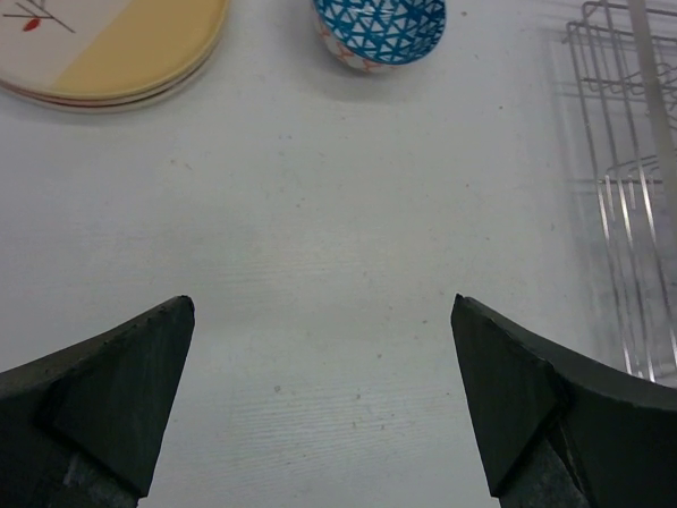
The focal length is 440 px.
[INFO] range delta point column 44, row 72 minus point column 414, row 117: -12.3 centimeters.
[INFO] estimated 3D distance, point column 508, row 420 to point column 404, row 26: 38.1 centimeters.
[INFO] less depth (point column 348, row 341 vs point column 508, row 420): Point column 508, row 420.
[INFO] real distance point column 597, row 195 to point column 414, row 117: 21.8 centimeters.
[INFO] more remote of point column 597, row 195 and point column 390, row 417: Point column 597, row 195.
